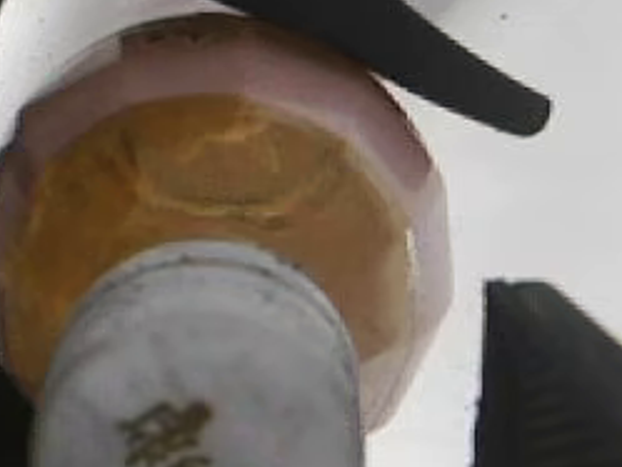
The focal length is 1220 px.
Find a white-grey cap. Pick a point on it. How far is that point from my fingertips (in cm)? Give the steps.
Where the fingertips would meet: pixel (198, 382), depth ≈ 12.1 cm
White-grey cap: pixel (196, 435), depth ≈ 10.1 cm
Ahead = object depth - fingertip depth = 10.1 - 12.1 = -2.0 cm
Right of the fingertips ≈ 0.0 cm
Down from the fingertips ≈ 0.0 cm
Straight-line distance = √(ahead² + right² + down²) = √((-2.0)² + 0.0² + 0.0²) = 2.0 cm
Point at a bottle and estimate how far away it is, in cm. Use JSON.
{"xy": [201, 171], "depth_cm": 13.5}
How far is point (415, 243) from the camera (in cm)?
14.6
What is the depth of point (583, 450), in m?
0.09
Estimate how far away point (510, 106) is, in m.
0.15
